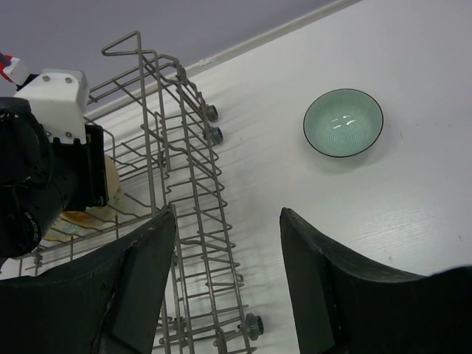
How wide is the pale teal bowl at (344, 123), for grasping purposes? 0.112 m
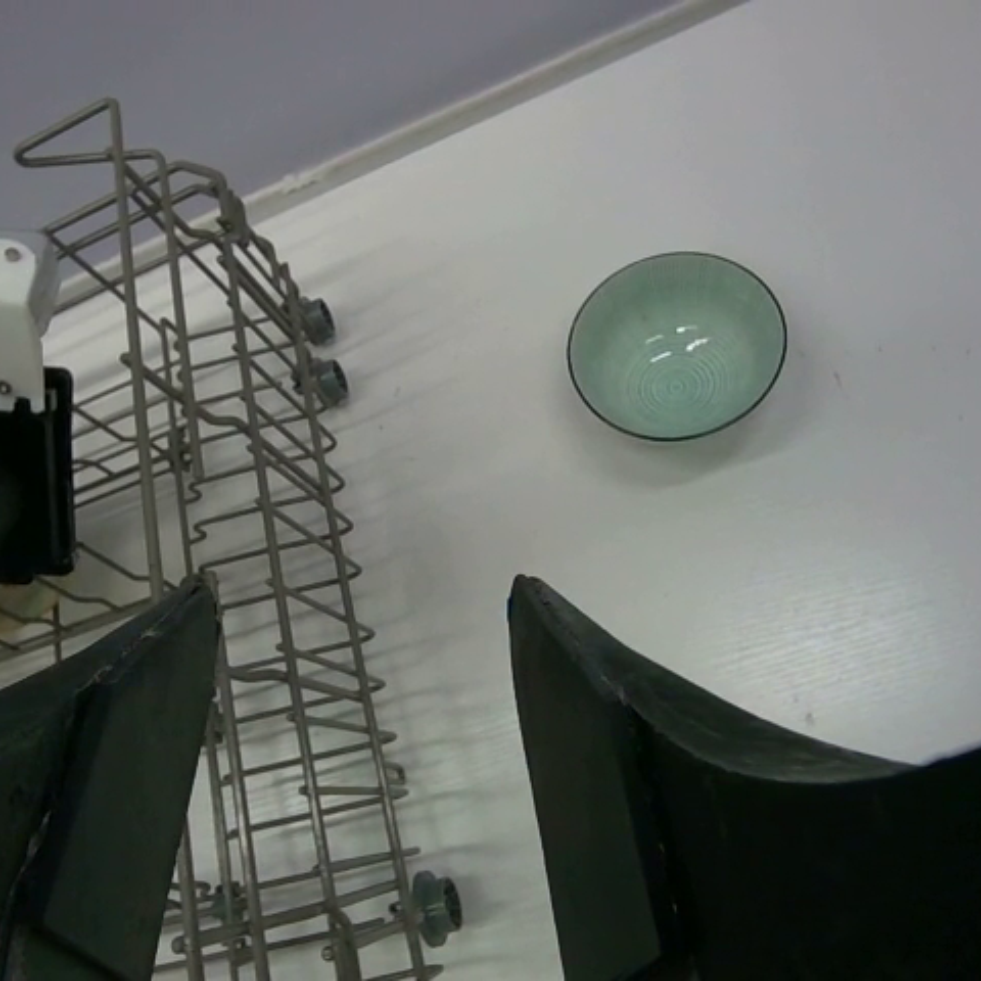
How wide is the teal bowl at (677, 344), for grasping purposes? 0.113 m
